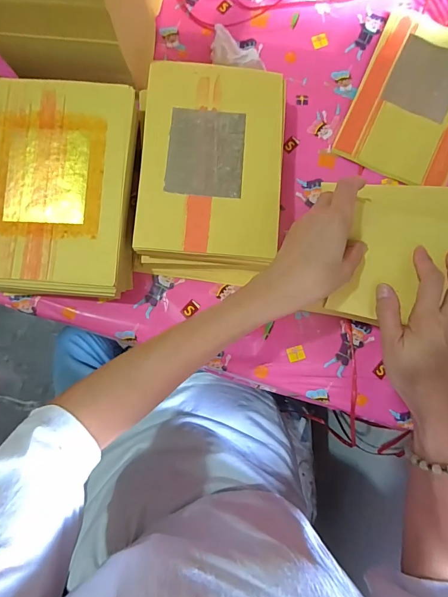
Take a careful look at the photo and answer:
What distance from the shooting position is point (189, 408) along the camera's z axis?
0.542 m

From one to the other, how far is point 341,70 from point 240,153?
0.732 feet

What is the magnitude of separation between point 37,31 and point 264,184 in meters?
0.304

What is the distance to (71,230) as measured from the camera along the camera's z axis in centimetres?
37.3

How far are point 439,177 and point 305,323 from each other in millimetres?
267

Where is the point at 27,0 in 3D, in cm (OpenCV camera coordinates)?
(-20.0, -30.3, 33.0)

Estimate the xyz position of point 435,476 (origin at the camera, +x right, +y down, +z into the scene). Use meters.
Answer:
(0.189, 0.159, 0.323)

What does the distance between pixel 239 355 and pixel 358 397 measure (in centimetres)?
15.3

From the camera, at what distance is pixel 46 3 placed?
33.2 cm

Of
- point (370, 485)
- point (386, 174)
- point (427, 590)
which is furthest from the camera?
point (370, 485)

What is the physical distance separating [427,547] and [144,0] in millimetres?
683

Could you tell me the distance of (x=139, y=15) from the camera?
1.350ft

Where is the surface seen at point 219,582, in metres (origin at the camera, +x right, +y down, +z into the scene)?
(-0.003, 0.189, 0.239)

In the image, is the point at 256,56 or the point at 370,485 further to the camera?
the point at 370,485

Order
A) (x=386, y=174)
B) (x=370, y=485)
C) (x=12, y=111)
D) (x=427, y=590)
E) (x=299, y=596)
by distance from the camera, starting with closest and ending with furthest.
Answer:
(x=299, y=596) < (x=427, y=590) < (x=12, y=111) < (x=386, y=174) < (x=370, y=485)

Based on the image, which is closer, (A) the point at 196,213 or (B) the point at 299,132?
(A) the point at 196,213

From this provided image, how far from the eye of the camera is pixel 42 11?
0.341 m

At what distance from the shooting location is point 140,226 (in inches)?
14.78

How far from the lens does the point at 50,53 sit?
1.281ft

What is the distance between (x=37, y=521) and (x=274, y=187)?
36.4 cm

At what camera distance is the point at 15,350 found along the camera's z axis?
1140 mm

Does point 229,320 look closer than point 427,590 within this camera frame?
Yes

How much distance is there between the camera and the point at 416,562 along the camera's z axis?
0.342 m
